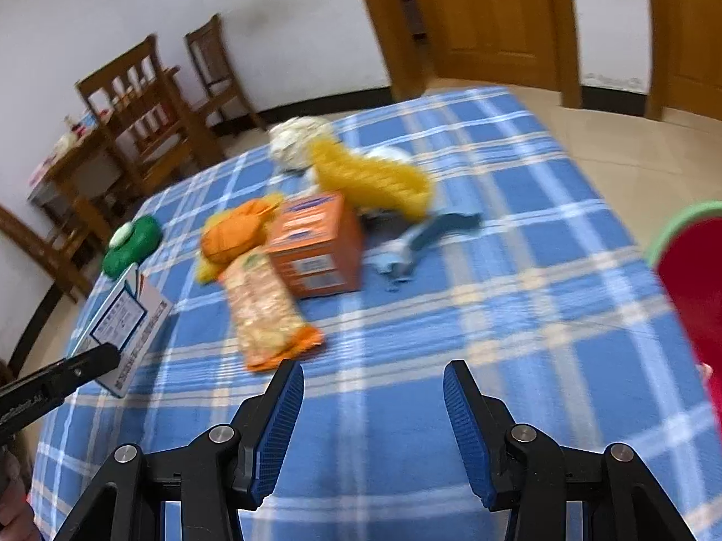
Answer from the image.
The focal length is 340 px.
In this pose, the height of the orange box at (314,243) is 5 cm.
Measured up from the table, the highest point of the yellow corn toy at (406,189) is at 7 cm.
